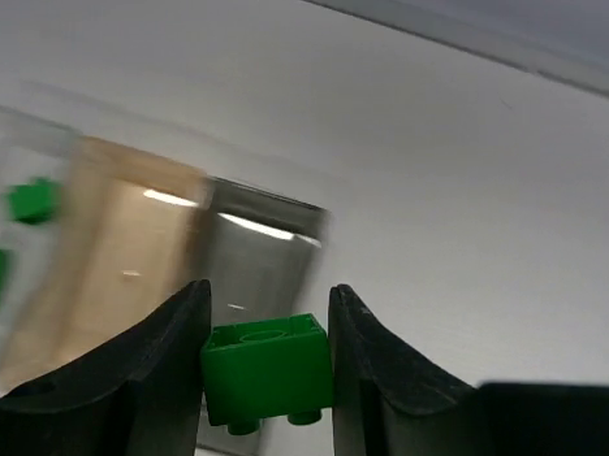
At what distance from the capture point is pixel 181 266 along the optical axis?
1.202 feet

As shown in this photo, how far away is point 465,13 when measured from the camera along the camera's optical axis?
0.426 meters

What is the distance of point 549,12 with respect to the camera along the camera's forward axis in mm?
407

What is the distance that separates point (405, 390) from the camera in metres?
0.074

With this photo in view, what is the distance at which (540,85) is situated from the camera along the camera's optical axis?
416 millimetres

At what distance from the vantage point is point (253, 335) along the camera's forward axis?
0.405 feet

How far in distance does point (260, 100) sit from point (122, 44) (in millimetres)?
115

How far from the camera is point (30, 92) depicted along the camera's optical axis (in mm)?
374

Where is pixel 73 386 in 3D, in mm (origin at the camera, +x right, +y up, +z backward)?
(-34, -23, -72)

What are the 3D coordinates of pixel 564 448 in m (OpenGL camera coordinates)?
(0.016, -0.014, -0.032)

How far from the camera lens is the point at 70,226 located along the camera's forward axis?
0.363 m

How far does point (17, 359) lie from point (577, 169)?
446mm

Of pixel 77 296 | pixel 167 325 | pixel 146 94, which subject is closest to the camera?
pixel 167 325

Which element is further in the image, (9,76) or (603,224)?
(603,224)

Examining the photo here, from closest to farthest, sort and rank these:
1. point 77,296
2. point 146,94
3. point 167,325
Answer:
point 167,325 → point 77,296 → point 146,94

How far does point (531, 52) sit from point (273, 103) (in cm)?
22.0

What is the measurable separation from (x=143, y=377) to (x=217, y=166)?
12.29 inches

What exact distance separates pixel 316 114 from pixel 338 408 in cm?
31.6

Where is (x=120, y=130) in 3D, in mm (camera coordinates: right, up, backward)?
(-138, 73, -377)

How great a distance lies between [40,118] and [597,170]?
1.423 ft

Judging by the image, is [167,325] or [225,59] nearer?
[167,325]

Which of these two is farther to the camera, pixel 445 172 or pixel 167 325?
pixel 445 172

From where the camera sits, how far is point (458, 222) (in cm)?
39.4
